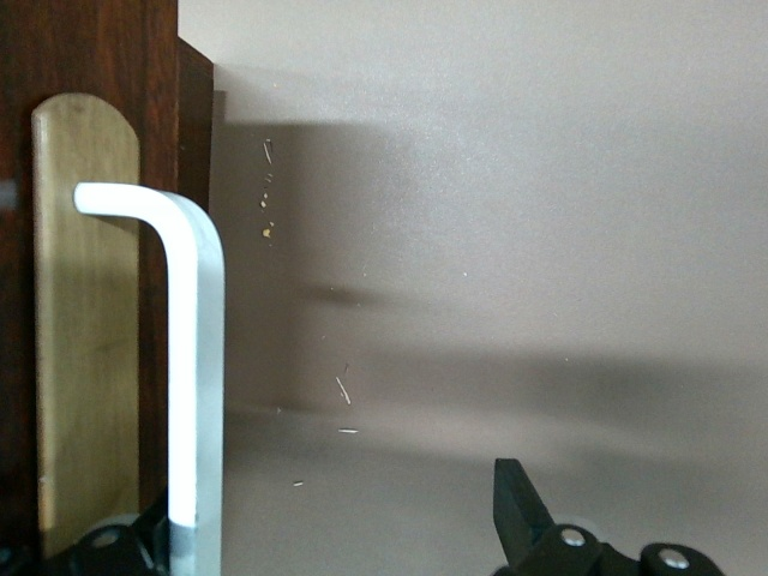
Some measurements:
Q: Could you tell me how far to the left or right the handle bar at column 193, row 384 is from the fingers?
A: left 3.4 centimetres
